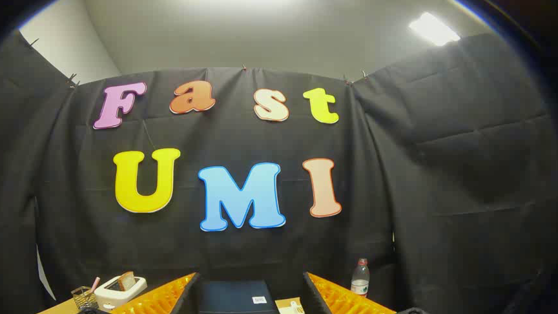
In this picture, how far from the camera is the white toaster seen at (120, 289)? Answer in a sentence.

The range from the camera to the white toaster seen at (120, 289) is 34.6 cm.

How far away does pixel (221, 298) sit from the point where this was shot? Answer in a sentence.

The range from the camera to pixel (221, 298) is 34.9 cm.

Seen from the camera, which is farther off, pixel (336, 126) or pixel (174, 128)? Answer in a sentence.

Of pixel (336, 126) and pixel (174, 128), the one sitting further away is pixel (336, 126).

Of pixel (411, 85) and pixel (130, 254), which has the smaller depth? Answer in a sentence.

The nearer to the camera, of pixel (411, 85) and pixel (130, 254), is pixel (130, 254).

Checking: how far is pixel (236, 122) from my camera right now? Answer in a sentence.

By my estimate, pixel (236, 122) is 100.5 cm from the camera.

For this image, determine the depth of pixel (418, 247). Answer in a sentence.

The z-distance from the camera to pixel (418, 247) is 65.4 cm.

